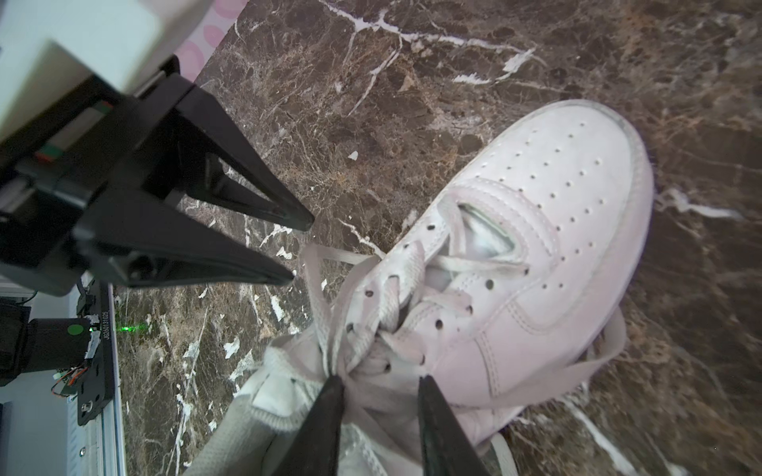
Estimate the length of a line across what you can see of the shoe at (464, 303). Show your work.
Actual span ≈ 18.0 cm
Edge pixels: (263, 423), (652, 192)
Span in pixels = √((652 - 263)² + (423 - 192)²) = 452 px
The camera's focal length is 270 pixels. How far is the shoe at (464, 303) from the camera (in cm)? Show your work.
Distance from the camera = focal length · actual span / span in pixels = 270 · 18.0 / 452 = 10.8 cm
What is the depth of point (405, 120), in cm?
22.8
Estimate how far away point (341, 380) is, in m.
0.09
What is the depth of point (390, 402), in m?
0.10
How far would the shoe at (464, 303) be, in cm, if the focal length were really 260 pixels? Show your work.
Distance from the camera = focal length · actual span / span in pixels = 260 · 18.0 / 452 = 10.4 cm
